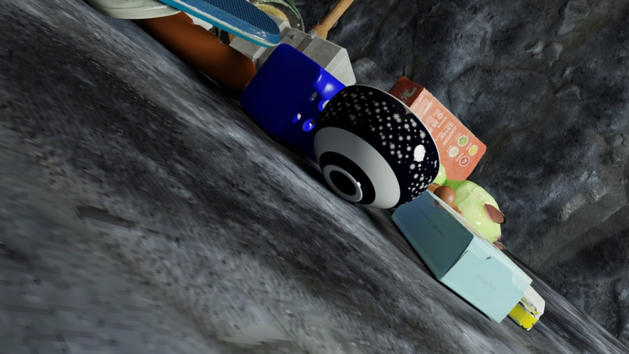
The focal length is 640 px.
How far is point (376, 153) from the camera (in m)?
0.543
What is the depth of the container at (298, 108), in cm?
65.9
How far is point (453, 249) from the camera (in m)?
0.596
